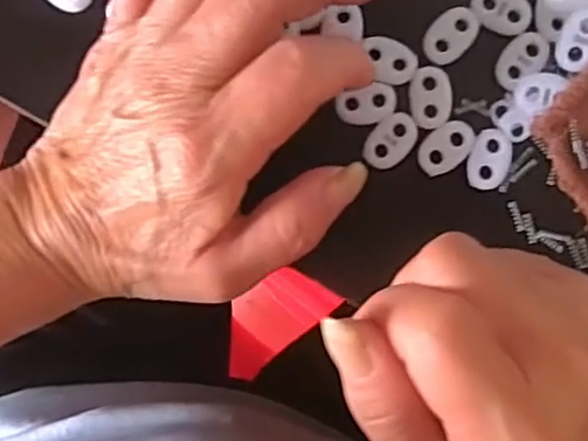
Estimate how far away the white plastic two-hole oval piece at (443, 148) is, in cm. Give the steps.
Opposite edges: (418, 165), (473, 129)
Physical size ≈ 2.4 cm
Size in pixels = √((473 - 418)² + (165 - 129)²) = 66 px
Focal length ≈ 740 px
Depth = focal length × physical size / size in pixels = 740 × 2.4 / 66 = 26.9 cm
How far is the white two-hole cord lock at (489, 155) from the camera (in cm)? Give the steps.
Opposite edges: (489, 128), (489, 191)
Physical size ≈ 2.3 cm
Size in pixels = 191 - 128 = 63 px
Depth = focal length × physical size / size in pixels = 740 × 2.3 / 63 = 27.0 cm
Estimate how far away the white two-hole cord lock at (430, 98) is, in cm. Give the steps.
Opposite edges: (429, 66), (429, 129)
Physical size ≈ 2.4 cm
Size in pixels = 129 - 66 = 63 px
Depth = focal length × physical size / size in pixels = 740 × 2.4 / 63 = 28.2 cm
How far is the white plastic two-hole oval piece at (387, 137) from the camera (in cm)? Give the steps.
Opposite edges: (411, 117), (369, 166)
Physical size ≈ 2.4 cm
Size in pixels = √((411 - 369)² + (166 - 117)²) = 65 px
Depth = focal length × physical size / size in pixels = 740 × 2.4 / 65 = 27.3 cm
